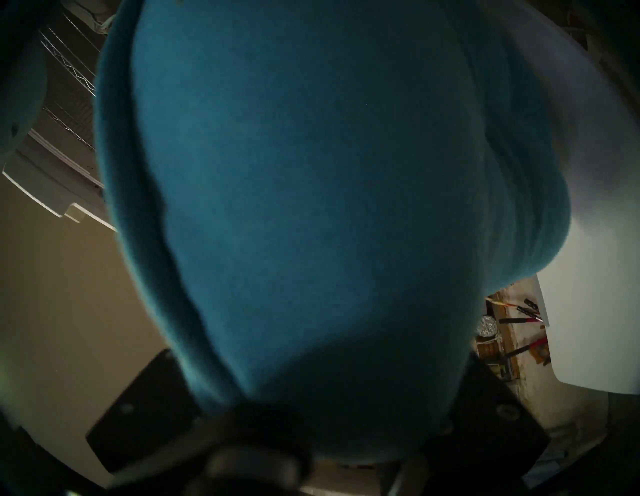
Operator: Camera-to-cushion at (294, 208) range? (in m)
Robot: ~0.05m.
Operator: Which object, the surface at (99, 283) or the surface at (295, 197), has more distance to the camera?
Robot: The surface at (99, 283).
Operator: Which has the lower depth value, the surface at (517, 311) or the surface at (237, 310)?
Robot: The surface at (237, 310).
